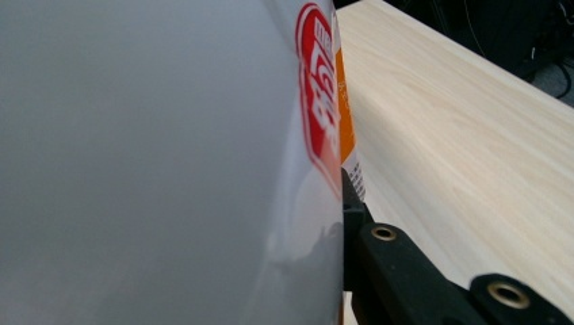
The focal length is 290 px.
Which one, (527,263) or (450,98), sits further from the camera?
(450,98)

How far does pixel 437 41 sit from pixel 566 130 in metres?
0.210

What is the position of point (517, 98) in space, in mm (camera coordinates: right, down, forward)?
(276, -78, 346)

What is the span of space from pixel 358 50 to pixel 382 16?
4.09 inches

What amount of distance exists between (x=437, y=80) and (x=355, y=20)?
0.200 metres

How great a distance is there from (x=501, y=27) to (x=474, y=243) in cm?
118.5

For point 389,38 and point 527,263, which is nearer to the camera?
point 527,263

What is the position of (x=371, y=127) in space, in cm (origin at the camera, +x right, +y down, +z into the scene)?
(10.5, -4.3, 35.8)

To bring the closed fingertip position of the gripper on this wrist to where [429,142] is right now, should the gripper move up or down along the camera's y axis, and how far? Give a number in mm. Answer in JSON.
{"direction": "up", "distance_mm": 31}

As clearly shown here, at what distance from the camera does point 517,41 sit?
1.065 m

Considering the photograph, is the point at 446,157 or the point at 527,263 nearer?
the point at 527,263

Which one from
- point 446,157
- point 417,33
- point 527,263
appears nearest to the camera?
point 527,263

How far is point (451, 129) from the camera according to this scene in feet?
1.103

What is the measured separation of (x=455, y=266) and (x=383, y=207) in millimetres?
77

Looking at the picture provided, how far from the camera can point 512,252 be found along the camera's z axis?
0.247 meters

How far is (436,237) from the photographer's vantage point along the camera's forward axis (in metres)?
0.266

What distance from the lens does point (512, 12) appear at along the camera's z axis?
1036 mm

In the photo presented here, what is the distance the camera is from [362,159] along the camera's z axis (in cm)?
33.3

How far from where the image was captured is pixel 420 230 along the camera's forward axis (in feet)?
0.894

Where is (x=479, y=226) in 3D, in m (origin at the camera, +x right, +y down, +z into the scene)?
(0.176, 0.058, 0.265)

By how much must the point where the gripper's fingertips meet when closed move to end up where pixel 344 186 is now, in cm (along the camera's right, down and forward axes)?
(0.9, -0.1, -2.1)

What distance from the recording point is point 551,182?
278mm

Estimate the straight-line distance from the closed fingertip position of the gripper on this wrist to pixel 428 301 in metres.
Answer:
0.065

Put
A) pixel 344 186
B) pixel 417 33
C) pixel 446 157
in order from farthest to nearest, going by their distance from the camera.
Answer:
pixel 417 33
pixel 446 157
pixel 344 186

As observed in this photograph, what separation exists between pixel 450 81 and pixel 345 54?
0.508ft

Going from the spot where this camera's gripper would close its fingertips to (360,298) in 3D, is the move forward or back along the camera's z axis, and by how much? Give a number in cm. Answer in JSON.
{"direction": "back", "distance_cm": 4.0}

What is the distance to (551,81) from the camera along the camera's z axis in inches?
43.27
